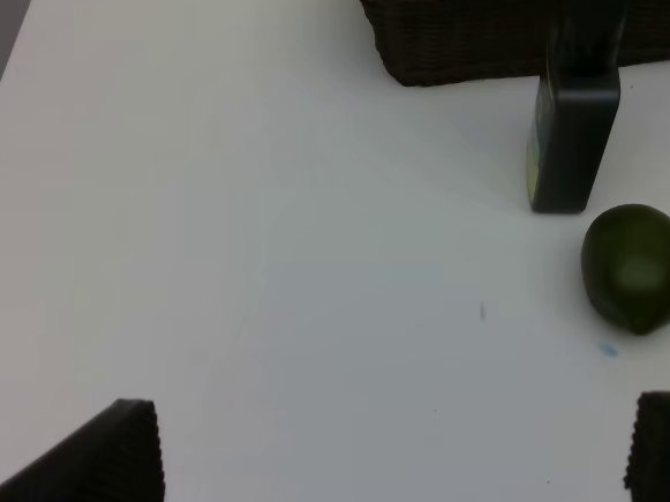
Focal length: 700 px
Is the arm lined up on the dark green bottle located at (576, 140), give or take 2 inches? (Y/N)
N

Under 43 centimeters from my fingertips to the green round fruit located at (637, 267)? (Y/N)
Y

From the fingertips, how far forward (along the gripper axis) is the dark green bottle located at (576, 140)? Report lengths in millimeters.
roughly 278 millimeters

